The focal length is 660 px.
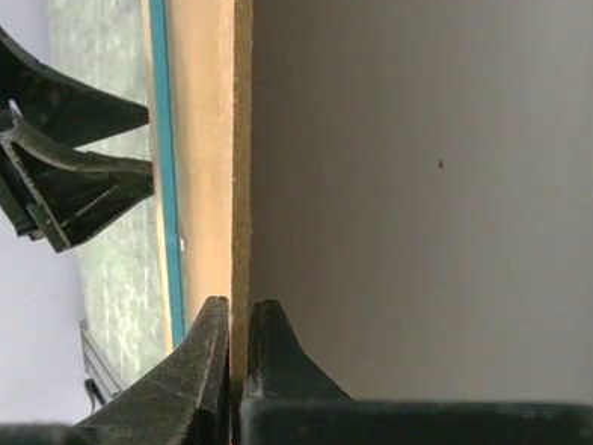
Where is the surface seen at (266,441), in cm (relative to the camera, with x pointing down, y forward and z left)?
(1.1, 3.3, 0.2)

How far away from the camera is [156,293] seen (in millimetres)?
517

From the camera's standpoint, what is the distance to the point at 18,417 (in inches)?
33.20

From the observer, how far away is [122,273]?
0.610 meters

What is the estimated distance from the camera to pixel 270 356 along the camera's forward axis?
0.103m

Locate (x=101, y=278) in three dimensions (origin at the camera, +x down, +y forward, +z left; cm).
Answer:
(6.1, 70.5, 21.2)

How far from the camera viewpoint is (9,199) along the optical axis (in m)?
0.357

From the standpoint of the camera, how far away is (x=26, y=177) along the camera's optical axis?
34.9 centimetres

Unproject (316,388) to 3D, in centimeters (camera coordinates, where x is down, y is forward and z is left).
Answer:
(2.3, 9.0, -0.3)

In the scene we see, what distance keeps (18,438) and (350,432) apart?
0.017m

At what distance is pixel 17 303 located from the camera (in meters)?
0.819

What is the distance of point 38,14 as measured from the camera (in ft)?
2.564

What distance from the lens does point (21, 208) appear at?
364 mm
